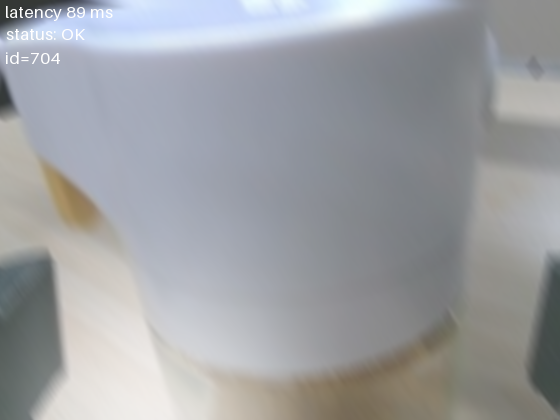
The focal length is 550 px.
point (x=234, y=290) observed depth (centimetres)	8.0
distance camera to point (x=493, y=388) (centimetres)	18.9
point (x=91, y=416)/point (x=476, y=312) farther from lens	point (x=476, y=312)
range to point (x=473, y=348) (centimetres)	20.7
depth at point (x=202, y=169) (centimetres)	7.1
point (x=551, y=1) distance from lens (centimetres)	129.7
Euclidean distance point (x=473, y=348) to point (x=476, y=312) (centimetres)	2.2
